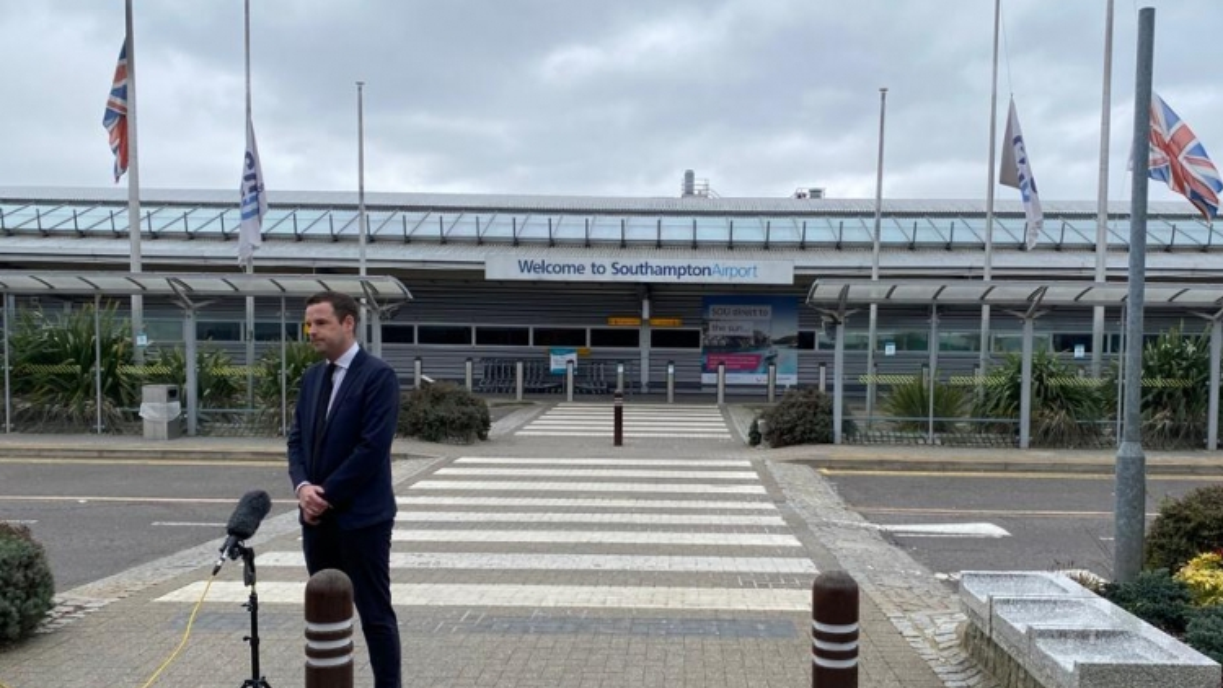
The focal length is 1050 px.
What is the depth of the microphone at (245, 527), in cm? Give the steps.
Opposite edges: (265, 491), (212, 574)
Actual size across the view ~ 40.0 cm
Size in pixels = sqrt((265 - 212)**2 + (574 - 491)**2) = 98 px
Distance = focal length * actual size / size in pixels = 1050 * 40.0 / 98 = 428.6 cm
